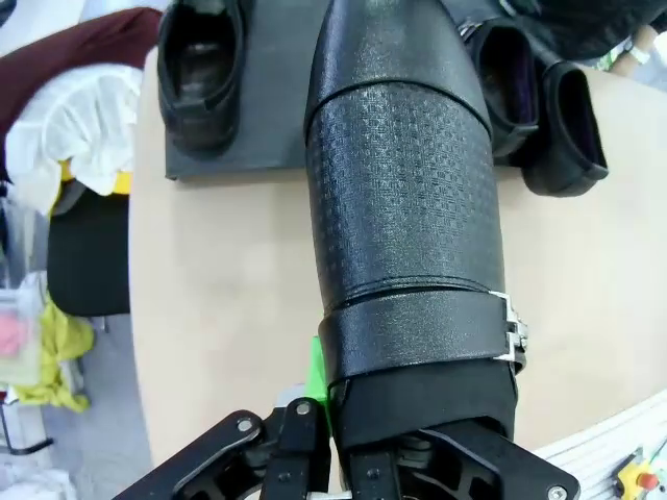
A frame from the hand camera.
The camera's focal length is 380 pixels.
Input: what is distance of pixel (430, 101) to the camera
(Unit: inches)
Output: 4.7 inches.
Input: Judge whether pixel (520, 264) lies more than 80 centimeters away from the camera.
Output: No.
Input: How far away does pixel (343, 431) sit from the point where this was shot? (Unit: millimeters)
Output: 95 millimeters.
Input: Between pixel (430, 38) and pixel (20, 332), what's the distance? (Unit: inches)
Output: 57.1 inches.
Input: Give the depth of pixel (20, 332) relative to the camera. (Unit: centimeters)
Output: 96.3 centimeters.
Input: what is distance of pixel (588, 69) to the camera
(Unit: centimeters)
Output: 52.7 centimeters.
